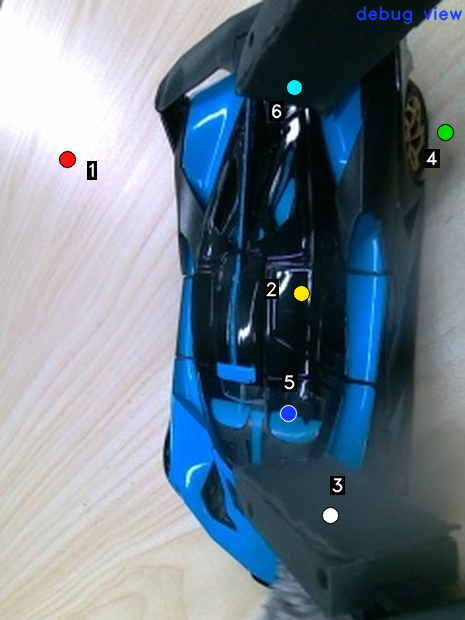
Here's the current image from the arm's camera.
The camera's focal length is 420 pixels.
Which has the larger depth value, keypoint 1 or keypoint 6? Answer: keypoint 1
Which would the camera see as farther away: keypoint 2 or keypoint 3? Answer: keypoint 2
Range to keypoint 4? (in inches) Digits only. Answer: 4
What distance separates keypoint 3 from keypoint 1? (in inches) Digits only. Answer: 8
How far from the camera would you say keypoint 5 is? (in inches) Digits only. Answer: 4
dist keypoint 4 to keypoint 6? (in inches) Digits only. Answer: 2
